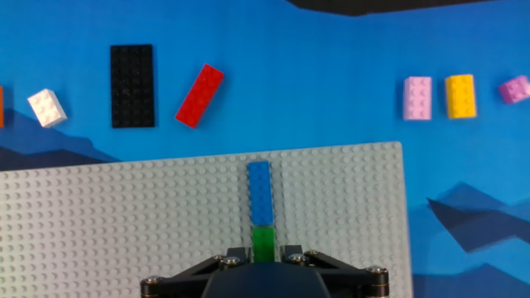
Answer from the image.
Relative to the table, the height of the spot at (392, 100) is 0 centimeters.
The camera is 29 centimeters above the table.
